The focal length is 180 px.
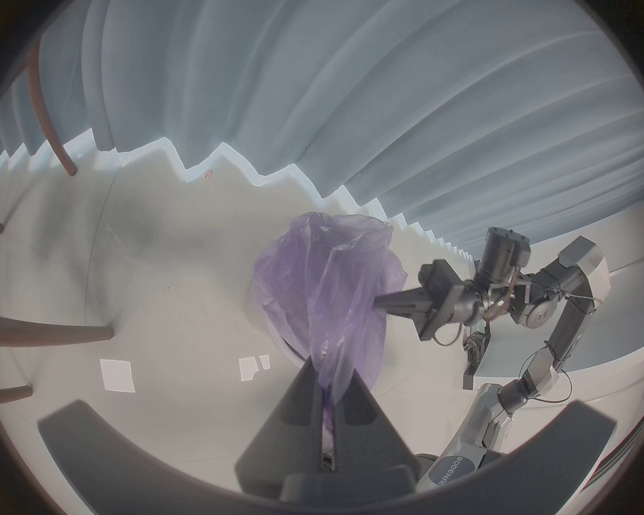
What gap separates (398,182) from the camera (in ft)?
1.732

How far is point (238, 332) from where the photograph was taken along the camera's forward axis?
1.200 ft

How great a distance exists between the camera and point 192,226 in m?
0.362

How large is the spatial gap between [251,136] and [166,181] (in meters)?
0.240

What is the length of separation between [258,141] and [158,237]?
0.324m

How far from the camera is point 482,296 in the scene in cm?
19.0

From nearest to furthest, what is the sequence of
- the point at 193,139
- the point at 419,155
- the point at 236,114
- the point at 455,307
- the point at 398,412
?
the point at 455,307 < the point at 193,139 < the point at 236,114 < the point at 419,155 < the point at 398,412

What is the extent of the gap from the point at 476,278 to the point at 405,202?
541 mm

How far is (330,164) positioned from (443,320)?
1.533 feet

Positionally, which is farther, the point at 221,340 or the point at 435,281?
the point at 221,340

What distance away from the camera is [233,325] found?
36.5 cm

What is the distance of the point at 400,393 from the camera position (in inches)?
23.33

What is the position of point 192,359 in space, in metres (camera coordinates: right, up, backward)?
(-0.270, -0.210, -0.295)

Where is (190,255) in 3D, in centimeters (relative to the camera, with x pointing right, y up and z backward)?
(-29.2, 0.5, -34.8)

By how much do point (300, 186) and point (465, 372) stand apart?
1.763m

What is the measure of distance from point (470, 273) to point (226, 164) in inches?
90.09

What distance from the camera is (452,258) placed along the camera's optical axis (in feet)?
4.226

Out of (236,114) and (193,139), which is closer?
(193,139)

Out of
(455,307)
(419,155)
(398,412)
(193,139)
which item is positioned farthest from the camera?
(398,412)

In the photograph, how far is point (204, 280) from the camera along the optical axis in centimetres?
35.4

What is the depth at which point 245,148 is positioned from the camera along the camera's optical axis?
418mm

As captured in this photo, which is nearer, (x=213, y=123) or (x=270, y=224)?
(x=213, y=123)

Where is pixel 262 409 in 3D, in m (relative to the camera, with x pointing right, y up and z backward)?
(-0.141, -0.357, -0.333)
